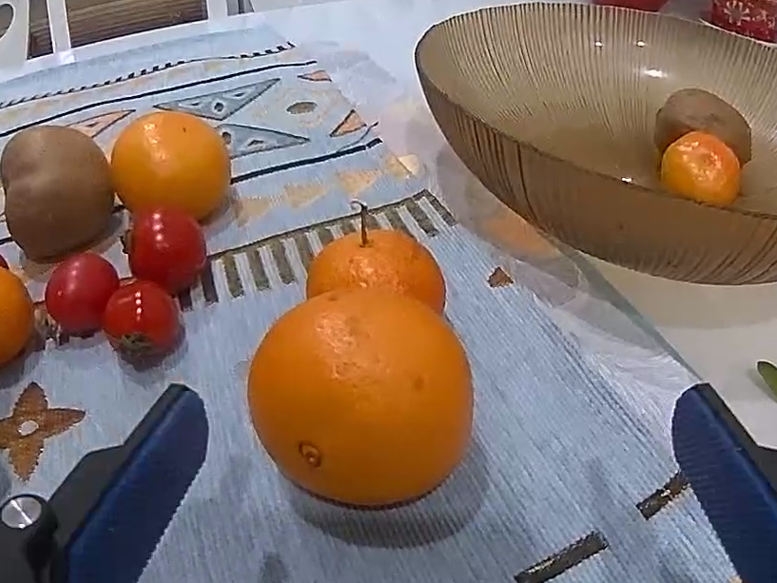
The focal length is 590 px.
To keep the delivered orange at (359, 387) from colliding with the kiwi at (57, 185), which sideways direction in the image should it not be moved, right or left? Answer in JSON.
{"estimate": "left"}
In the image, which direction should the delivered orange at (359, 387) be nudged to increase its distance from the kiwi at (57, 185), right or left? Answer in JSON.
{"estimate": "right"}
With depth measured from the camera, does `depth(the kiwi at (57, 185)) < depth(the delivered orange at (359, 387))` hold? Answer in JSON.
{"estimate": "no"}
